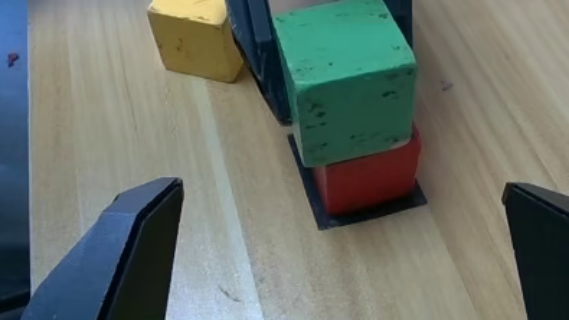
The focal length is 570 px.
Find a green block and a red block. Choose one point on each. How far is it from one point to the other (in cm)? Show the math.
Green block: at (345, 78), depth ~ 17.5 cm
Red block: at (368, 179), depth ~ 22.8 cm
Difference across the image ~ 3.5 cm
Depth difference = 22.8 - 17.5 = 5.3 cm
Straight-line distance = sqrt(difference across the image**2 + depth difference**2) = sqrt(3.5**2 + 5.3**2) = 6.4 cm
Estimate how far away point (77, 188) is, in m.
0.261
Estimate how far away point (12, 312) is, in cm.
101.9
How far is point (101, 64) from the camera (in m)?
0.304
